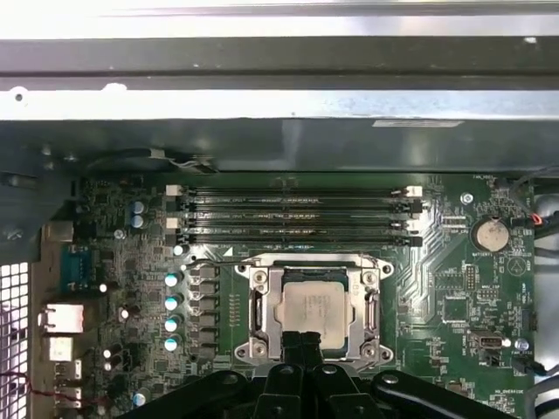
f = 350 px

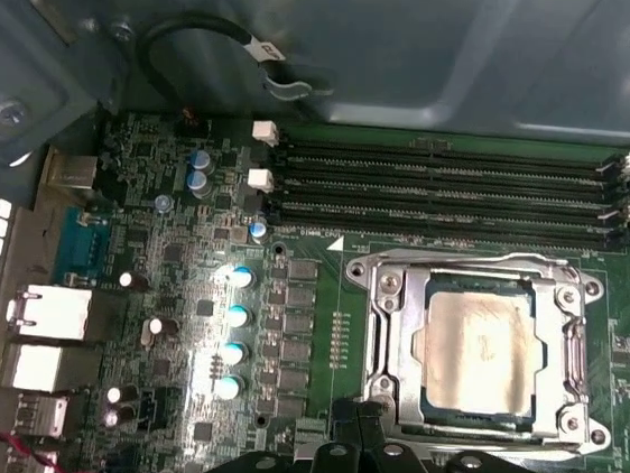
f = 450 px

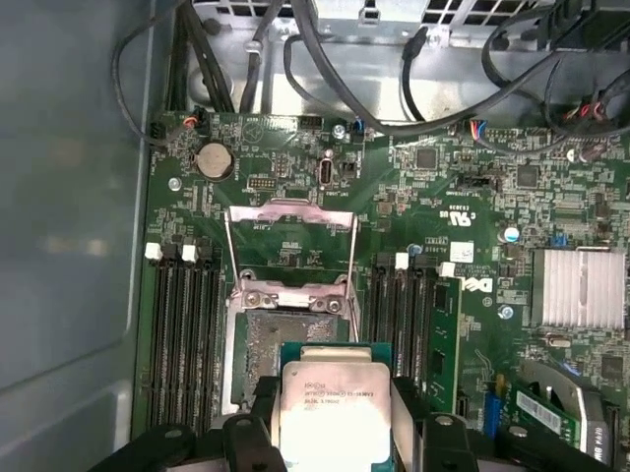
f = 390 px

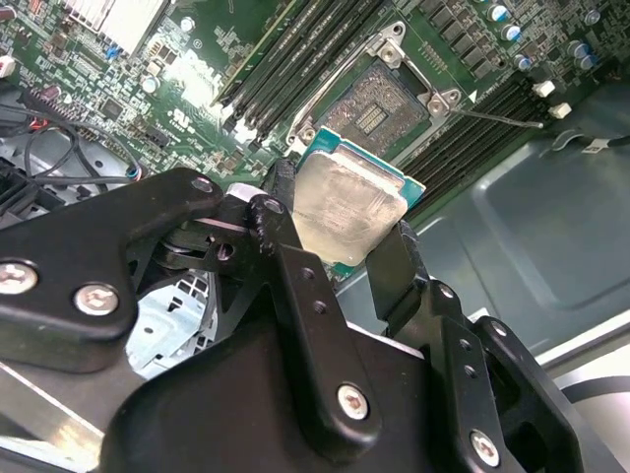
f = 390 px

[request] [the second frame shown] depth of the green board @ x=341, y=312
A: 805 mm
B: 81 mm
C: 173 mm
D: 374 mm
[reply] C
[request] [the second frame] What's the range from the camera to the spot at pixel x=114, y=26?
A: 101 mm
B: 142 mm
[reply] B
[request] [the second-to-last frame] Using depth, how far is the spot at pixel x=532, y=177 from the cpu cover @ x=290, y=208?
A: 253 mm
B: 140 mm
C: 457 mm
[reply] B
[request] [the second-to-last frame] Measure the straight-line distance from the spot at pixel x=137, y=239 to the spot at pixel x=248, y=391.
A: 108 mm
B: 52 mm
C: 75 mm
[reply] A
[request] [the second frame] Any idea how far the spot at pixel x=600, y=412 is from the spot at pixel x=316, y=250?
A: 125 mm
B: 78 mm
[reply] A
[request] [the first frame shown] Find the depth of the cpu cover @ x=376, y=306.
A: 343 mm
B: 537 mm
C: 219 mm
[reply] C
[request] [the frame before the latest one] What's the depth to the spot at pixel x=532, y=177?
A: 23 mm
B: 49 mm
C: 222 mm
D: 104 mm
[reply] C
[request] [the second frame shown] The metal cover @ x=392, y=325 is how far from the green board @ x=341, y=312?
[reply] 21 mm
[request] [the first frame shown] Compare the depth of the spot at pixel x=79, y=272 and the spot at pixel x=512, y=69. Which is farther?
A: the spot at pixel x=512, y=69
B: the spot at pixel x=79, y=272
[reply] B
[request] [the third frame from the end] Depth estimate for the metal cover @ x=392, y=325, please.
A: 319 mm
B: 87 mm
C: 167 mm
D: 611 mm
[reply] C
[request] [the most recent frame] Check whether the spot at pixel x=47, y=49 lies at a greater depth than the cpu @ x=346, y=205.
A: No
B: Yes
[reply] B
